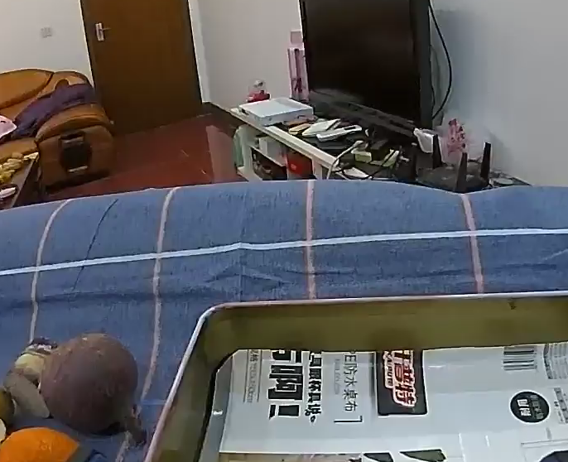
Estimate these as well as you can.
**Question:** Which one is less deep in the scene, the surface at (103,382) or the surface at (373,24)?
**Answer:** the surface at (103,382)

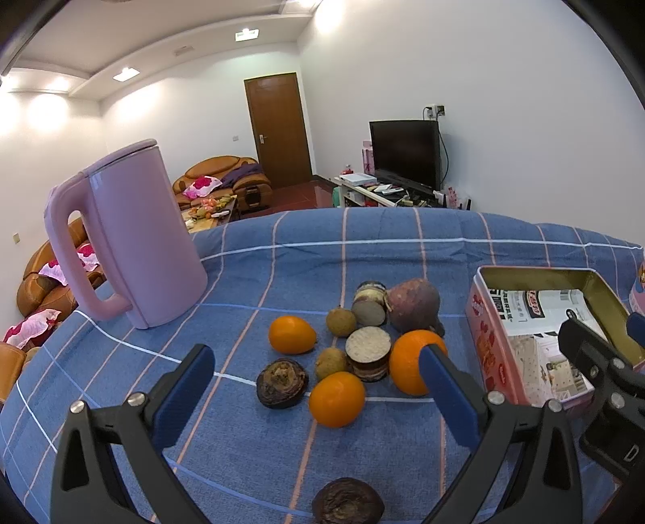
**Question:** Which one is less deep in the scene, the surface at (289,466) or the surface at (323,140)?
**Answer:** the surface at (289,466)

